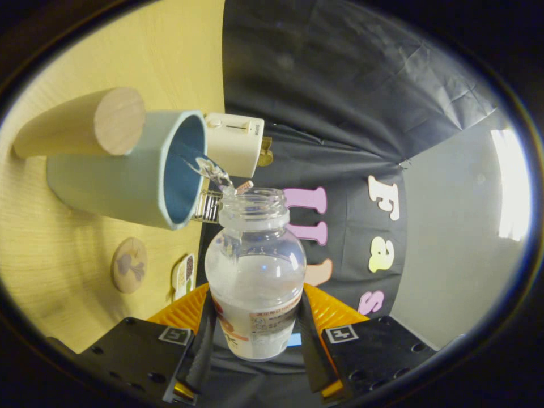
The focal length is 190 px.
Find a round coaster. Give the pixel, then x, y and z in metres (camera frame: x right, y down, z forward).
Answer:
(130, 264), at (-0.155, 0.076, 0.151)

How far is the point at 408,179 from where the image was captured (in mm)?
1307

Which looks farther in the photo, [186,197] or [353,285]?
[353,285]

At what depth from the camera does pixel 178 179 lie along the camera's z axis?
0.385 ft

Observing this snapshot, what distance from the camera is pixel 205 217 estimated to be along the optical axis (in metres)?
0.383

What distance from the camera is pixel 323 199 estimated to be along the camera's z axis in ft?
3.174

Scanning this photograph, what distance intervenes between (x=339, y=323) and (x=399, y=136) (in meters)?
1.469

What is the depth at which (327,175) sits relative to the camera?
105.6cm

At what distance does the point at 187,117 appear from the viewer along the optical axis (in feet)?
0.248

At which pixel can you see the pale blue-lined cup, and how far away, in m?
(131, 170), 0.054 m

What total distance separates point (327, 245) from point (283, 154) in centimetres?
62.0

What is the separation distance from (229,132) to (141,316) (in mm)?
465

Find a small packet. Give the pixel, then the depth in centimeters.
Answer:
(182,276), 32.8 centimeters

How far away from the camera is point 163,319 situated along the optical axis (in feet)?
0.232

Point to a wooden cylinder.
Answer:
[85,124]

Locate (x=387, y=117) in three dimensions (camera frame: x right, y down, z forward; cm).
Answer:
(74.8, -64.5, 89.7)

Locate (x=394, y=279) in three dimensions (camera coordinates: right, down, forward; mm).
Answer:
(877, 587, 996)

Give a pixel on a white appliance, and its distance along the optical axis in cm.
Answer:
(236, 141), 42.2 cm

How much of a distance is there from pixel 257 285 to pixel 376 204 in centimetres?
119.6

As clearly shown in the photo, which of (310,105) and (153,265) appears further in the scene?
(310,105)

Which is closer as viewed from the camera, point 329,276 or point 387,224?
point 329,276

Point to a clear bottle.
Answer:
(255,272)

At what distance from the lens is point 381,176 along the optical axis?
120.6cm
